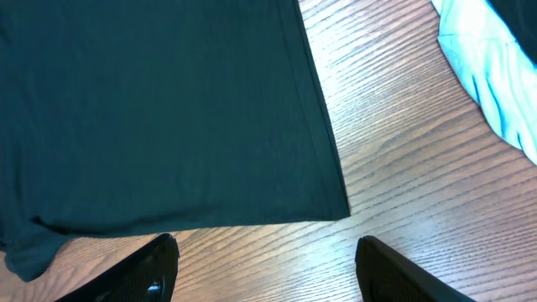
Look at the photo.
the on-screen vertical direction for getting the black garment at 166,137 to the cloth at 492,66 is up
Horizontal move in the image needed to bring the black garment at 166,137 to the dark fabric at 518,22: right.
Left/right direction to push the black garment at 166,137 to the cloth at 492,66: right.
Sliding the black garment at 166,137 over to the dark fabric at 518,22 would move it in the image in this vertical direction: up.
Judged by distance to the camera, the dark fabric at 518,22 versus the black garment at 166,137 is closer.
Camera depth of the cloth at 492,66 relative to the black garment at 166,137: closer.
